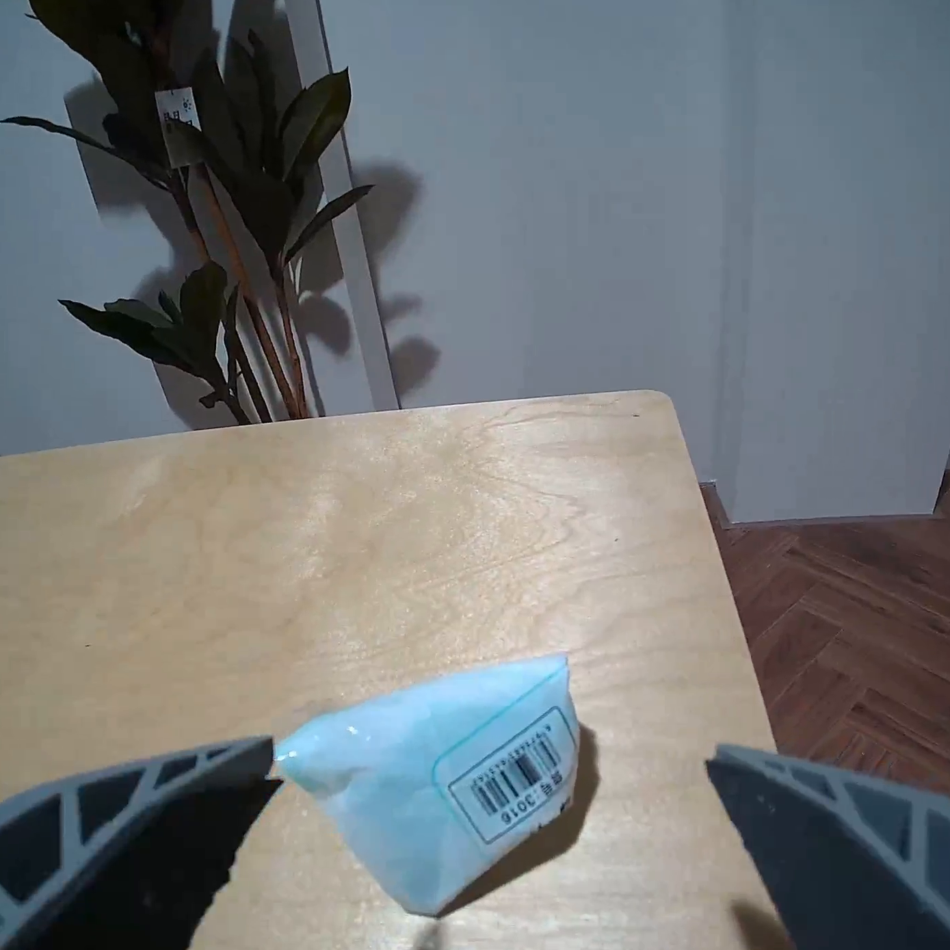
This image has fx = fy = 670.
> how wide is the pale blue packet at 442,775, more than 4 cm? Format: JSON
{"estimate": true}
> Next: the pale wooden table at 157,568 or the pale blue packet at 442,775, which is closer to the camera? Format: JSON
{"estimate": "pale blue packet"}
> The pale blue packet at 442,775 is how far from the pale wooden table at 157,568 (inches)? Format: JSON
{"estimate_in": 9}
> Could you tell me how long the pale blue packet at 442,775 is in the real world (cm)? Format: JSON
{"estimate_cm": 8}
